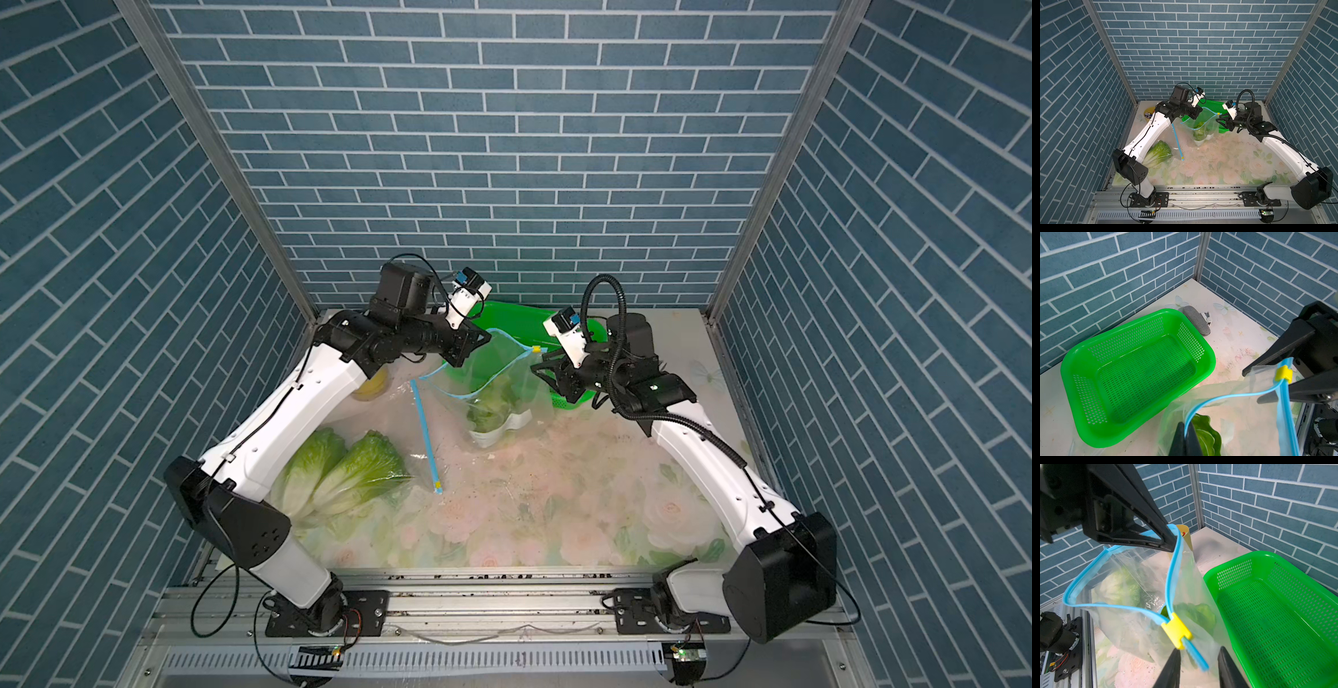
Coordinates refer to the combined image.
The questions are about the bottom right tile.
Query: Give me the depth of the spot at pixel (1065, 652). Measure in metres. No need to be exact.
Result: 0.42 m
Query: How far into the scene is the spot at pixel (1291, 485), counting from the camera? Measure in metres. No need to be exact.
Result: 0.35 m
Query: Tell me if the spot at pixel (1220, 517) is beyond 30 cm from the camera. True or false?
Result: true
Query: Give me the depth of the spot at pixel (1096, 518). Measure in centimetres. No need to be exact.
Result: 12 cm
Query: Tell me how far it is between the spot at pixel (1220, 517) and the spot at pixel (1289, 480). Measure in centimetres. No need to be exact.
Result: 34 cm
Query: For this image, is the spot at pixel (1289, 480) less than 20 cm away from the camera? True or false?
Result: false
